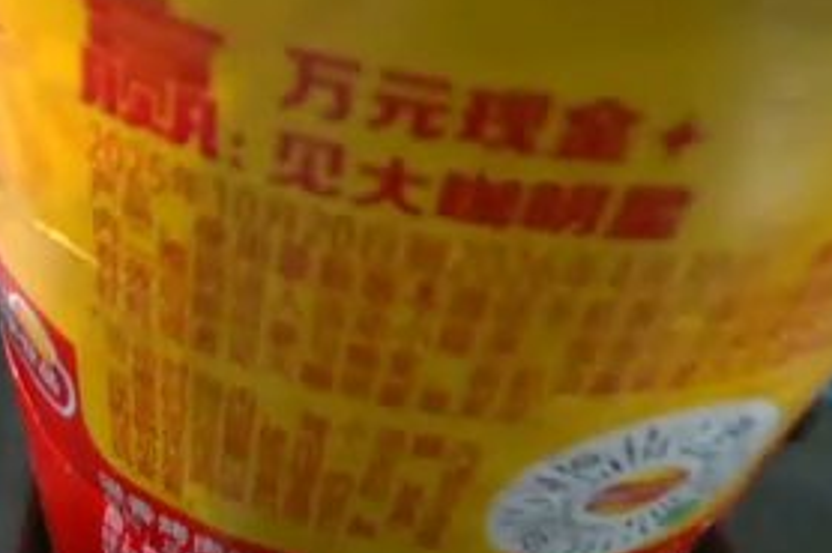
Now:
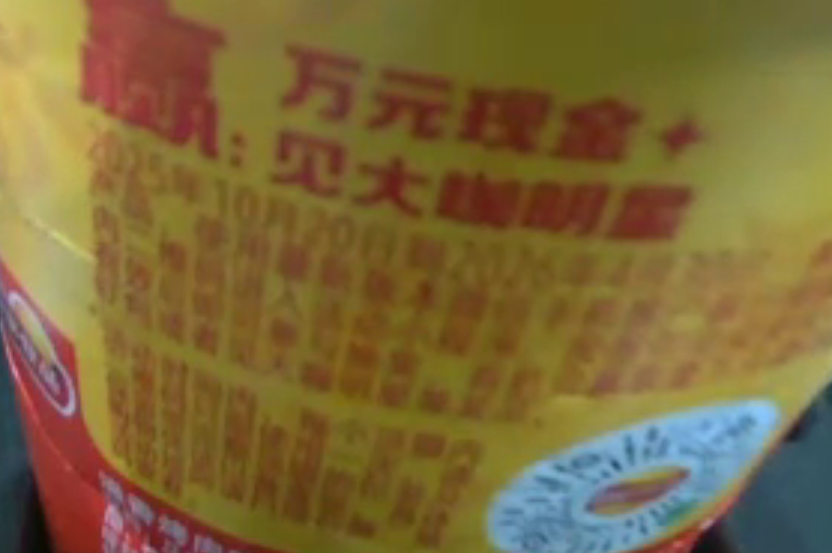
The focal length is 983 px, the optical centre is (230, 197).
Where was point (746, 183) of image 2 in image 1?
on the gripper
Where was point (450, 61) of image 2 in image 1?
on the gripper
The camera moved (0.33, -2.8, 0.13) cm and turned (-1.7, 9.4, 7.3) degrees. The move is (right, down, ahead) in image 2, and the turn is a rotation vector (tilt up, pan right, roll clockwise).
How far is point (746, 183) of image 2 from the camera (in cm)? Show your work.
Same point in image 1: it moves with the camera, so can't triangulate
Depth ≈ 4.3 cm
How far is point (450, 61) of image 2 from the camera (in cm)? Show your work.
Same point in image 1: it moves with the camera, so can't triangulate
Depth ≈ 4.0 cm
